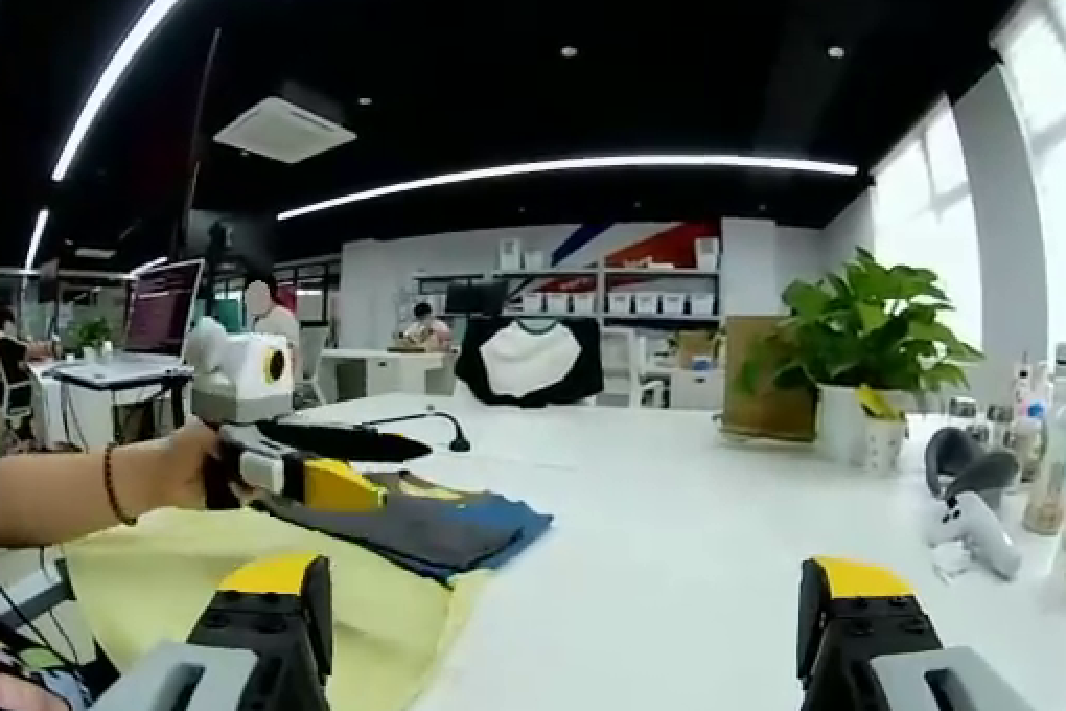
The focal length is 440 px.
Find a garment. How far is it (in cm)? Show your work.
Location: (513, 364)
Endpoints: (458, 361), (600, 364)
Apparent size = sqrt((600 - 458)^2 + (364 - 361)^2) = 142 px
Physical size: about 45.6 cm
Distance from the camera = focal length * physical size / apparent size = 440 * 45.6 / 142 = 141.3 cm
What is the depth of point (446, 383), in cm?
432.0
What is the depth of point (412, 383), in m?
3.730
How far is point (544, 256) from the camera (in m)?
5.566
